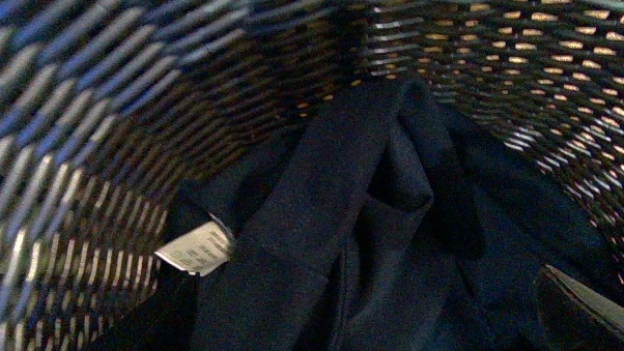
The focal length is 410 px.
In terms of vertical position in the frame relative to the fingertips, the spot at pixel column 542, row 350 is further down.
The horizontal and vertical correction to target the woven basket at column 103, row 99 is 0.087 meters to the left and 0.022 meters up.
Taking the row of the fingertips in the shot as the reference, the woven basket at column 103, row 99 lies above it.
